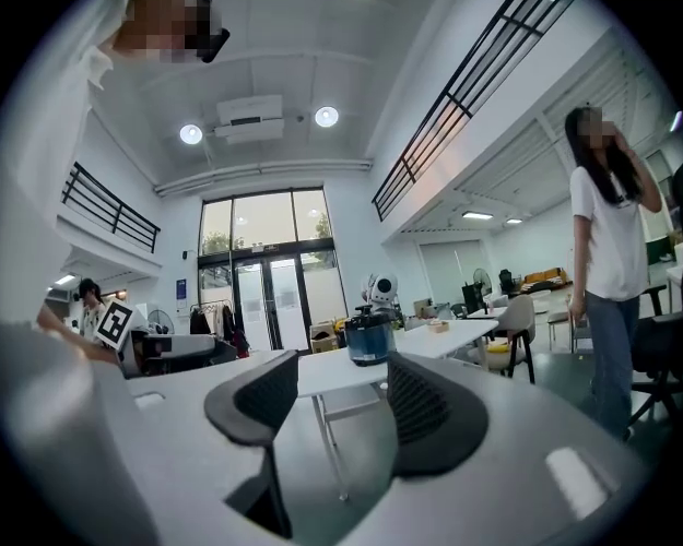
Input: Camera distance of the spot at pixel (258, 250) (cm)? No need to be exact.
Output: 387cm
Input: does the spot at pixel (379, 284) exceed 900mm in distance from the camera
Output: yes
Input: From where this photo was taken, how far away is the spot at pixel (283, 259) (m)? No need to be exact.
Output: 4.04m
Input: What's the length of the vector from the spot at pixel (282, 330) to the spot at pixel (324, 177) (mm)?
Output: 4362mm
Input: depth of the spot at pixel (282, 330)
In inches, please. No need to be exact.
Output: 144in
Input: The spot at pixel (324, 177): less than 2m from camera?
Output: no
